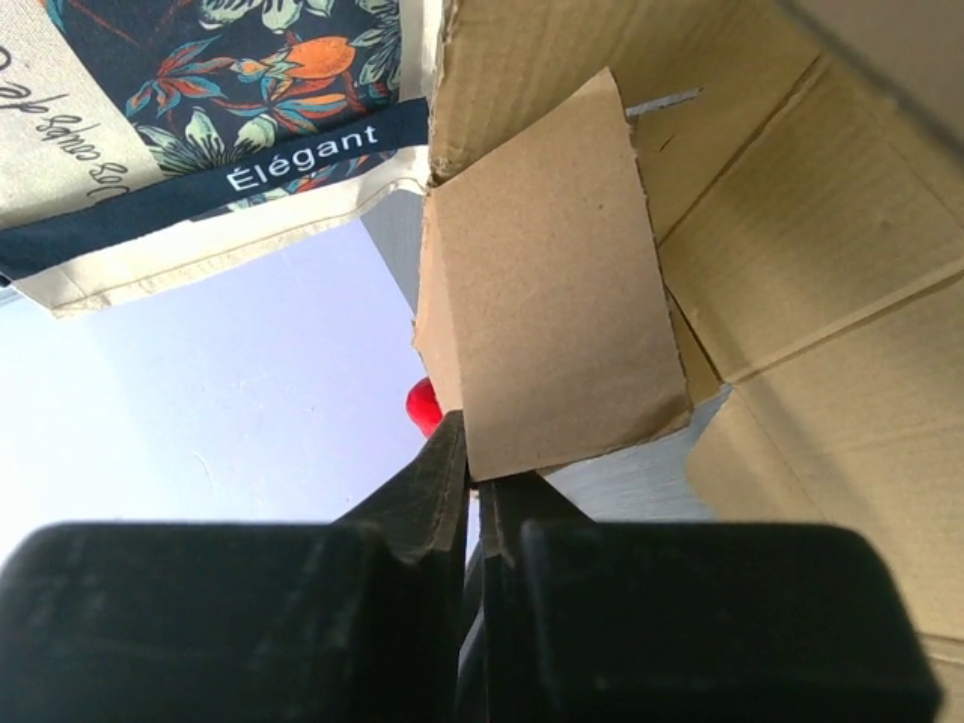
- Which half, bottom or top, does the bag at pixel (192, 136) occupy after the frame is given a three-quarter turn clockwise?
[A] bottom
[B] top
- [A] bottom
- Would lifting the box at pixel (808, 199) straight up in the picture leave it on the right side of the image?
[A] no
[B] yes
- [B] yes
